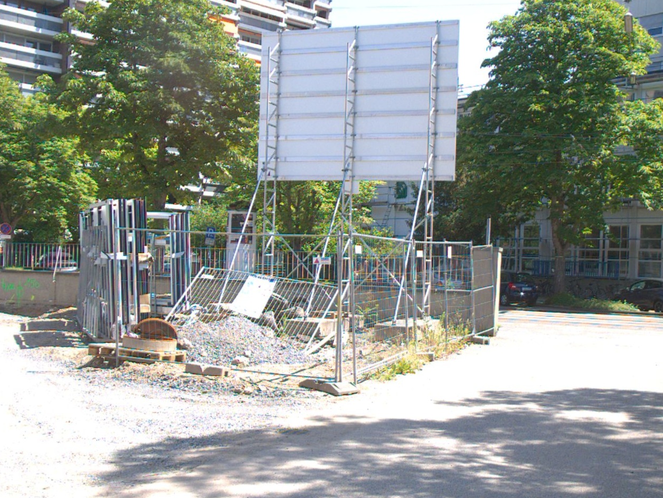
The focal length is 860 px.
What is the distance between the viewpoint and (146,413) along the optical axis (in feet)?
31.1

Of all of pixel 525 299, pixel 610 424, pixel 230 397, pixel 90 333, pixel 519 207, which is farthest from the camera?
pixel 519 207

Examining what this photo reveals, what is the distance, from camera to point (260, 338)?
15136 millimetres

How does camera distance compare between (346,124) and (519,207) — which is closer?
(346,124)

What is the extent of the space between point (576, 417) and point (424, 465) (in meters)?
3.15

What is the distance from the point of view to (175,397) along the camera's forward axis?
10262mm

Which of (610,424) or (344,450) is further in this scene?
(610,424)

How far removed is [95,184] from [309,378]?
43553mm

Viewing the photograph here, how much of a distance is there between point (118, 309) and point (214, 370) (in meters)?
3.99

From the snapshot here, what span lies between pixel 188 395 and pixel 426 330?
8030 millimetres

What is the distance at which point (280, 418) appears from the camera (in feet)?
30.2

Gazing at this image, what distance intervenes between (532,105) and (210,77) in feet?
49.5

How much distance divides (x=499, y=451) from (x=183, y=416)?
3.51m

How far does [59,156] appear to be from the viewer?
5002 centimetres

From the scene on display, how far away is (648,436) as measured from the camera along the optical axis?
330 inches

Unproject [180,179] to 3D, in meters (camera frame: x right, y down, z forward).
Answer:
(-4.77, -2.11, 27.35)

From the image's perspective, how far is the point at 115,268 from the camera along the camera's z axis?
14.8 meters

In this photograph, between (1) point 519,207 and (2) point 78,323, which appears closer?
(2) point 78,323

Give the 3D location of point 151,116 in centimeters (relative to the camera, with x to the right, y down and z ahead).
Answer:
(-556, -389, 2675)

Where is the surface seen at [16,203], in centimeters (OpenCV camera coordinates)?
(-1755, -242, 4811)

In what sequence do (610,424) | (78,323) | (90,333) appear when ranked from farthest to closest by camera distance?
(78,323), (90,333), (610,424)

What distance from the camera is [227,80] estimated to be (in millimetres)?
26088

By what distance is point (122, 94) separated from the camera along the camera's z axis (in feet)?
83.5
